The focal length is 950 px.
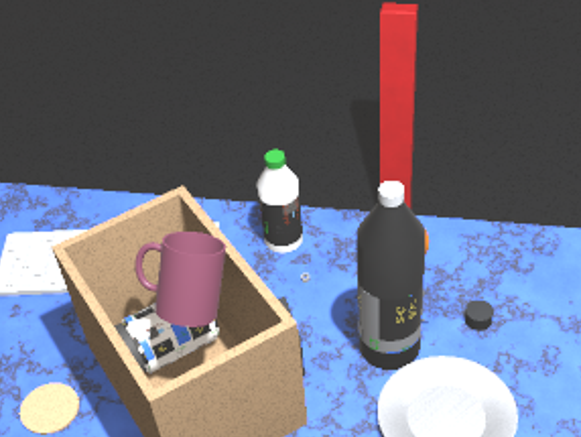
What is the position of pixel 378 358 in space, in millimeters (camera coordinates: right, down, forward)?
(125, 198, 1328)

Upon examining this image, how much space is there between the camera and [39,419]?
51.82 inches

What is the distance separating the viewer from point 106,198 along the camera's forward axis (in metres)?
1.639

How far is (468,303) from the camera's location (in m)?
1.386

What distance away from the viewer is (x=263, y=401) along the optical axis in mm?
1193

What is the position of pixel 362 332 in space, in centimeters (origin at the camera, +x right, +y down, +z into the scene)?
(10.1, 15.9, 131.8)

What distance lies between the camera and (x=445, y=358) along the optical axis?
1327 millimetres

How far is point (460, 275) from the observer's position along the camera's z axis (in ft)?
4.781

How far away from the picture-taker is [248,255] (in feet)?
4.985

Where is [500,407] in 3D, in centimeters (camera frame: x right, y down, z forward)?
(28.3, 25.5, 127.0)

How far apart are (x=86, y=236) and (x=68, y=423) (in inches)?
10.67

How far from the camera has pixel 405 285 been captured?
1215mm

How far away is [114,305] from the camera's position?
1.368 meters
